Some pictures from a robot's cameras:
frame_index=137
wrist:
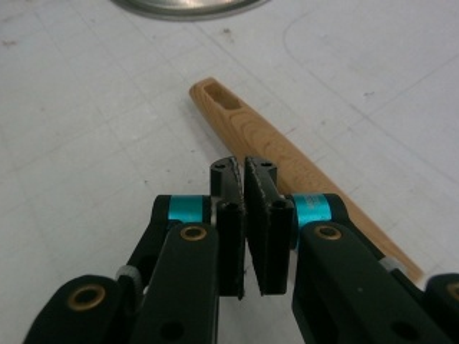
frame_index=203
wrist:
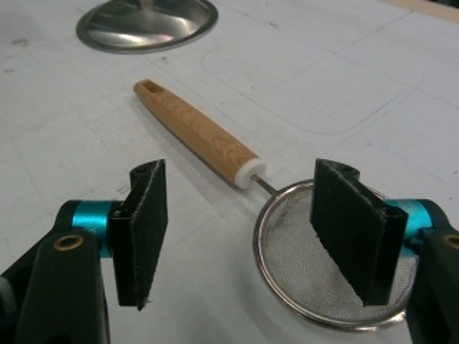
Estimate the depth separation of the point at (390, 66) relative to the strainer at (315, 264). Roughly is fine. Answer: 114 millimeters
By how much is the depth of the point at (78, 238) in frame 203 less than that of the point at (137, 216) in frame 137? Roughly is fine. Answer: 65 millimeters
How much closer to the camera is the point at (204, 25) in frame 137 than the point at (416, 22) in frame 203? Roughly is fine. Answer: 123 millimeters
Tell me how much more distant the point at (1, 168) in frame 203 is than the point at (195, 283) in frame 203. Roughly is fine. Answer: 44 millimeters
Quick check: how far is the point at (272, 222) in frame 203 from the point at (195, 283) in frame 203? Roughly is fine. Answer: 47 millimeters
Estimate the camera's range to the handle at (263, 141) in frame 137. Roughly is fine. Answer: 118 millimeters
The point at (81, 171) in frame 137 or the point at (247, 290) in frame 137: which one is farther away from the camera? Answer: the point at (81, 171) in frame 137
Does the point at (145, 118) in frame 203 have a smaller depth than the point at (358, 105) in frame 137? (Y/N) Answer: N
